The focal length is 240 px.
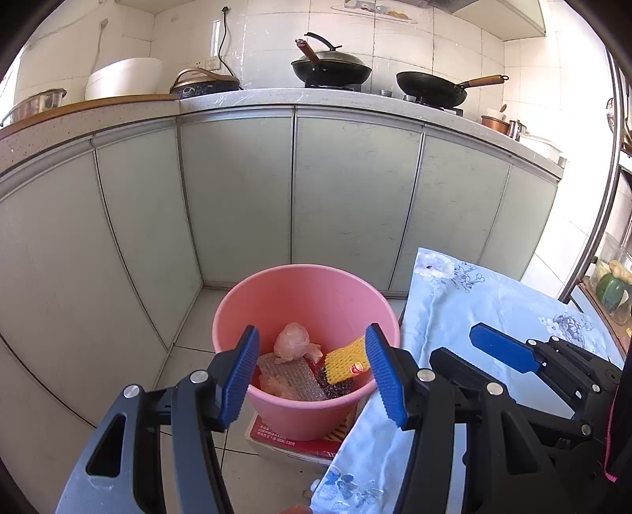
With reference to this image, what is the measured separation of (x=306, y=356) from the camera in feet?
1.37

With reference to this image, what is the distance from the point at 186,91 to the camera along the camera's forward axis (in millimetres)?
590

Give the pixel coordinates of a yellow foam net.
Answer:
(348, 360)

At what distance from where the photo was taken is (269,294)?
365 millimetres

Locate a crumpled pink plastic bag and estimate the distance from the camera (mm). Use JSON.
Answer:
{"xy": [292, 340], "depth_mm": 387}

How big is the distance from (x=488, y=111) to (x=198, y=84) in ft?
4.56

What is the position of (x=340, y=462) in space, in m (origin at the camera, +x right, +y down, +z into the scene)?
(0.021, 0.159, 0.152)

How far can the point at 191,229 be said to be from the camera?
0.82 metres

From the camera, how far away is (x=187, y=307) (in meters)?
0.83

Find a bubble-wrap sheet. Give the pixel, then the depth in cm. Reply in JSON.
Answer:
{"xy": [288, 374], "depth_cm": 37.8}

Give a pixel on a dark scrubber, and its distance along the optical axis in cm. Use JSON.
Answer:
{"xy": [336, 388], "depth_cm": 33.0}

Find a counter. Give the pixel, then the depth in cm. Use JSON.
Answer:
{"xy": [316, 99], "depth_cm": 56.4}

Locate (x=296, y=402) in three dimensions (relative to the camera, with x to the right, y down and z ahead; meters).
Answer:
(-0.016, 0.120, 0.195)

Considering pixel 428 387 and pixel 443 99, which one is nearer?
pixel 428 387

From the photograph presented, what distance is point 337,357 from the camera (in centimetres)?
34.1

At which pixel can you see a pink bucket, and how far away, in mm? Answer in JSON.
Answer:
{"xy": [304, 293], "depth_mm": 387}

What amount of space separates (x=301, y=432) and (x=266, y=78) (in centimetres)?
140.8

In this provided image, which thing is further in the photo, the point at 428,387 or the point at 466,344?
the point at 466,344

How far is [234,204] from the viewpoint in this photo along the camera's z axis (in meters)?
0.77

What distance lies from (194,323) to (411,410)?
0.93 m

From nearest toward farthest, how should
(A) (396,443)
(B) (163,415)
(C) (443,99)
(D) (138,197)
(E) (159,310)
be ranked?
(B) (163,415) < (A) (396,443) < (D) (138,197) < (E) (159,310) < (C) (443,99)

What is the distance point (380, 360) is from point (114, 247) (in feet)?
1.95

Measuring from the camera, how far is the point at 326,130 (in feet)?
2.07
